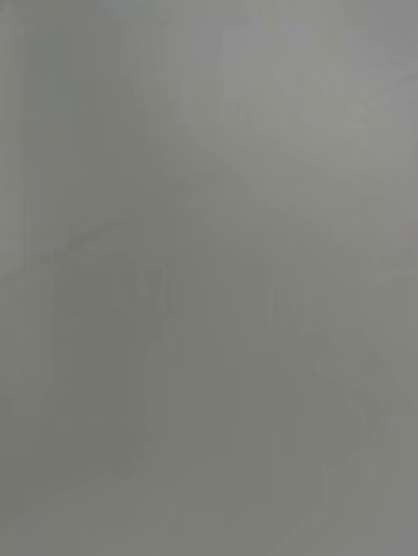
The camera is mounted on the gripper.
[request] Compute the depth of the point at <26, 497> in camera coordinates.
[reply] The point at <26, 497> sits 382 millimetres from the camera.
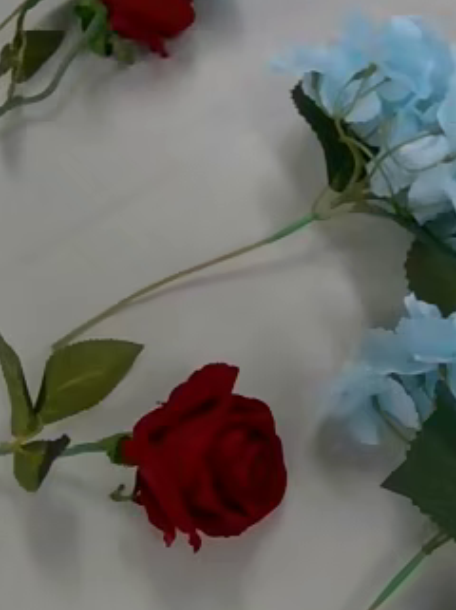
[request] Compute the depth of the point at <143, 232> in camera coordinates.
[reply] The point at <143, 232> sits 472 millimetres from the camera.
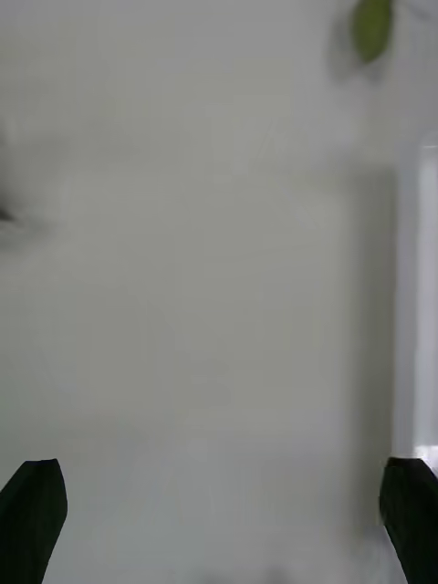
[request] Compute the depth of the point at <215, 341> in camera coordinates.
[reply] The point at <215, 341> sits 262 millimetres from the camera.
